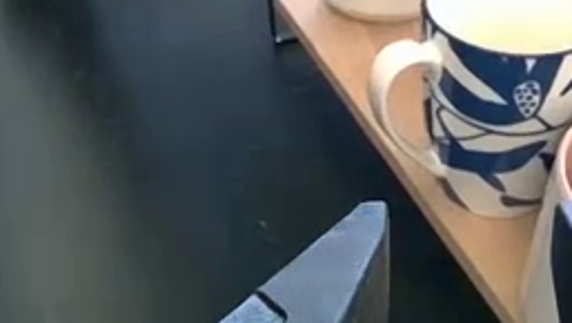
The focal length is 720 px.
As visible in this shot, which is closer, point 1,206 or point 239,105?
point 1,206

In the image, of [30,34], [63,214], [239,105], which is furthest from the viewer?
[30,34]

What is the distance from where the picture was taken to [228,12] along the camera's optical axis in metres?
0.604

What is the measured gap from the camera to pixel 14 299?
0.404 meters

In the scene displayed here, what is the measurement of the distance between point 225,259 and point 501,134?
17.6 centimetres

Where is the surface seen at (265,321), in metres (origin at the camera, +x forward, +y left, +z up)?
(0.072, 0.002, -0.015)

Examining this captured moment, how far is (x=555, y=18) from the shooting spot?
0.297m

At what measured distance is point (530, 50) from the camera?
0.943 feet

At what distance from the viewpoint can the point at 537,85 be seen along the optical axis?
11.00 inches

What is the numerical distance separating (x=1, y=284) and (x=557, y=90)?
302 mm

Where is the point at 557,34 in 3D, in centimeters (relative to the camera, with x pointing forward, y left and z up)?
(29.1, -11.5, 5.4)

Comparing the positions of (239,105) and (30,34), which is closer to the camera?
(239,105)

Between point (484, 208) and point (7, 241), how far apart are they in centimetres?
26.3

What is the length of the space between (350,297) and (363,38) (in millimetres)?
421

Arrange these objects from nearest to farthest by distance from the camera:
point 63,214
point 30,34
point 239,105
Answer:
1. point 63,214
2. point 239,105
3. point 30,34

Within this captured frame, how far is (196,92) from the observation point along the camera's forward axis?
52.6 centimetres

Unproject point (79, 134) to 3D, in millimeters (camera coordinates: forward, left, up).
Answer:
(500, 131, 18)

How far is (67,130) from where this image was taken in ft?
1.655

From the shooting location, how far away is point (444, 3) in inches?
12.13

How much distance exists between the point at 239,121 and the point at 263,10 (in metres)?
0.143

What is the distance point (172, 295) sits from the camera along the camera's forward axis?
395 millimetres

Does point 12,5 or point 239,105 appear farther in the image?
point 12,5

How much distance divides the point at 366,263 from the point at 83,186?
1.309 ft
